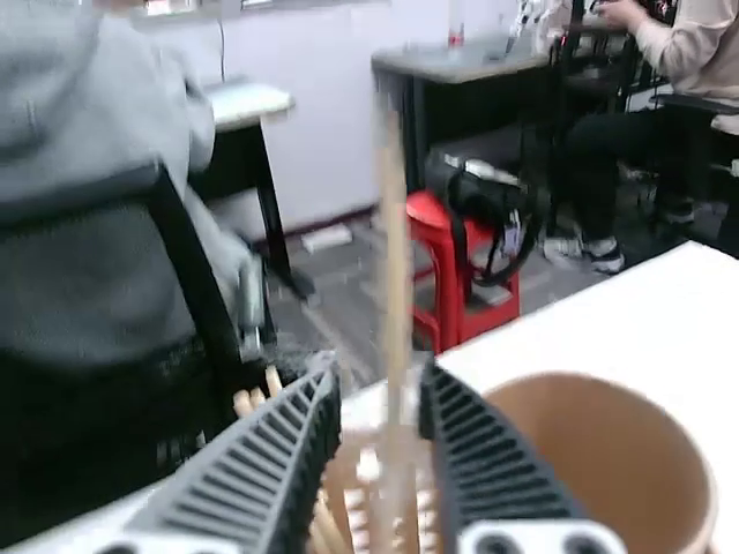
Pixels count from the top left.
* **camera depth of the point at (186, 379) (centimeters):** 60.1
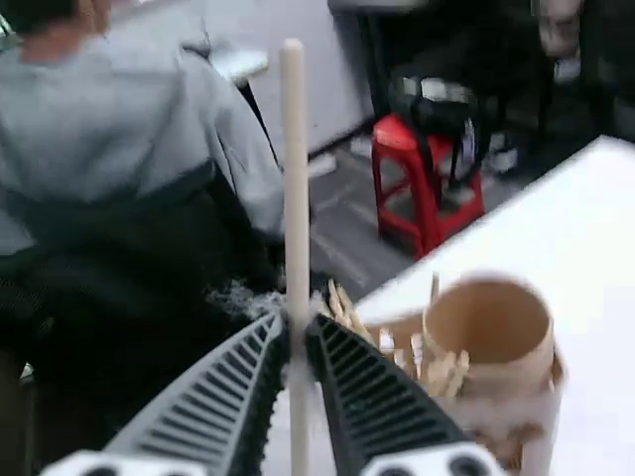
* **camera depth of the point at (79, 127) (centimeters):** 56.0
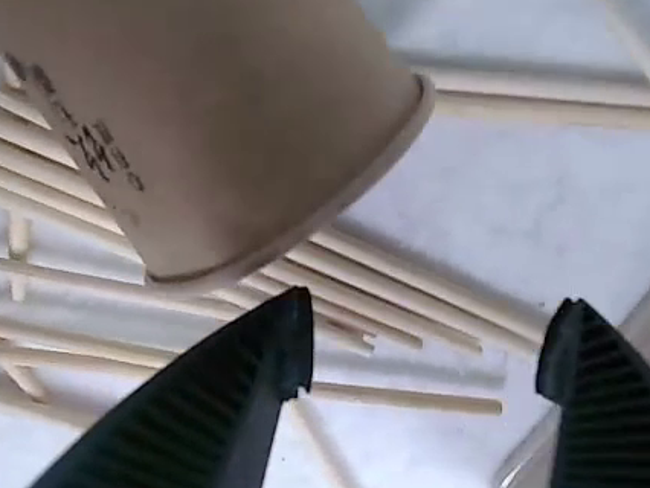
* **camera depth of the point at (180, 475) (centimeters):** 9.1
